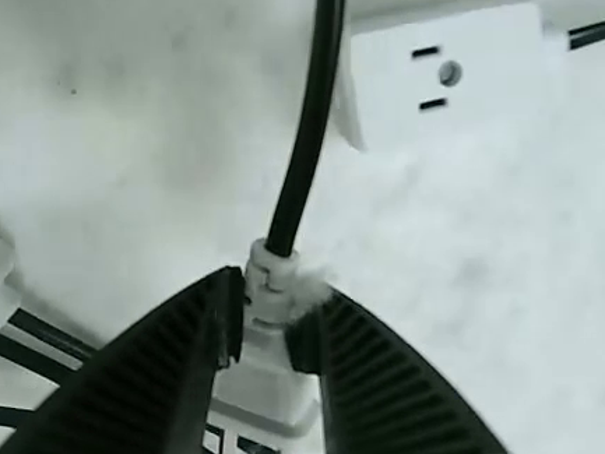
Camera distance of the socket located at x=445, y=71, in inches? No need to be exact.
6 in from the camera.

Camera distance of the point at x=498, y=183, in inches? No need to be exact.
7 in from the camera.

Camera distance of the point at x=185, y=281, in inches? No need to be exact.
7 in from the camera.

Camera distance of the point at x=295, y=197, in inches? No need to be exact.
5 in from the camera.

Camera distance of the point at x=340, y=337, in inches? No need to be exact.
5 in from the camera.

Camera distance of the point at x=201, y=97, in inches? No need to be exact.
6 in from the camera.

